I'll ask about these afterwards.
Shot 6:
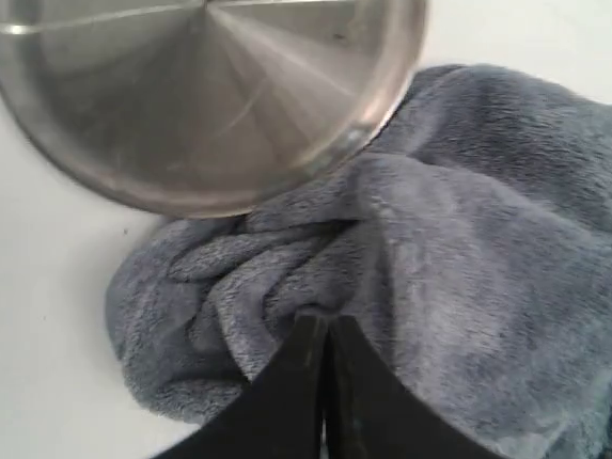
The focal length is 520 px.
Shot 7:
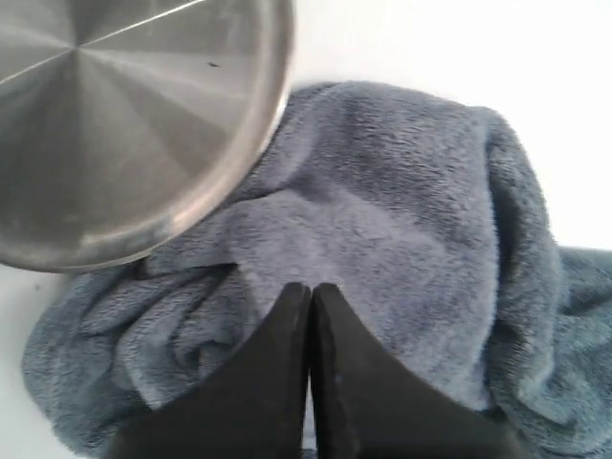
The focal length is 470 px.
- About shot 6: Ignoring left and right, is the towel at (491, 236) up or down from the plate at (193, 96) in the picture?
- down
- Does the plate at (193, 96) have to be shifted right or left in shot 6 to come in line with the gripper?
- right
